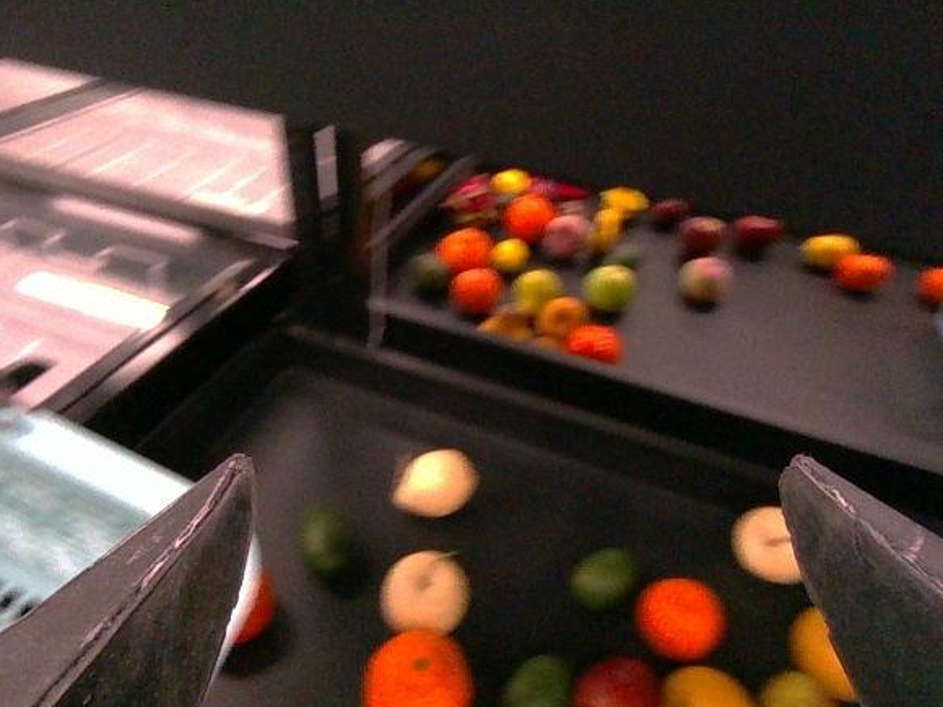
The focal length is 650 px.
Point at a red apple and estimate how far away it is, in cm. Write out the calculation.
Location: (617, 686)
Edge pixels: (576, 687), (659, 687)
Size in pixels = 659 − 576 = 83 px
Actual size ≈ 7.7 cm
Distance = focal length × actual size ÷ size in pixels = 650 × 7.7 ÷ 83 = 60.3 cm
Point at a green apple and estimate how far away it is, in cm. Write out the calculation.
Location: (610, 286)
Edge pixels: (584, 289), (634, 289)
Size in pixels = 634 − 584 = 50 px
Actual size ≈ 9.0 cm
Distance = focal length × actual size ÷ size in pixels = 650 × 9.0 ÷ 50 = 117.0 cm
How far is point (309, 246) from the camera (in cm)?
91.2
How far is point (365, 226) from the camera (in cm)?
91.4
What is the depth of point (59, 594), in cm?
6.8
